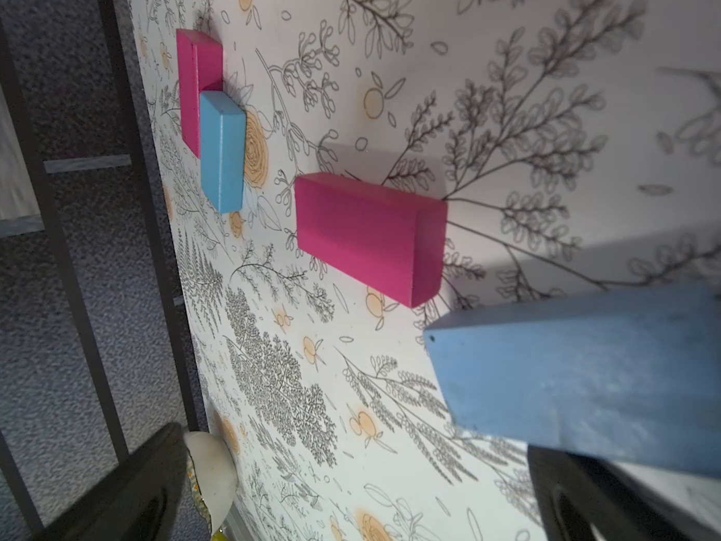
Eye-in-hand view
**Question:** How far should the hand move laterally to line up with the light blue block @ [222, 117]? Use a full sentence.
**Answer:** Seen from the wrist camera, the light blue block @ [222, 117] is offset from the fingertips by 69 mm left.

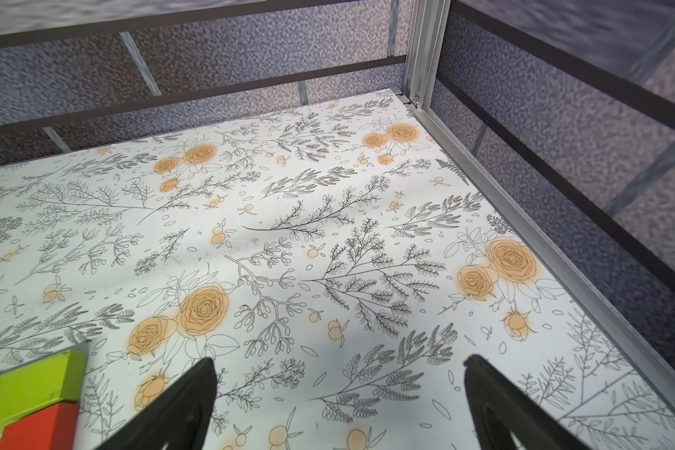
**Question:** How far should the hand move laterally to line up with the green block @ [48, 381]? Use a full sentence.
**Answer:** Seen from the wrist camera, the green block @ [48, 381] is offset from the fingertips by 184 mm left.

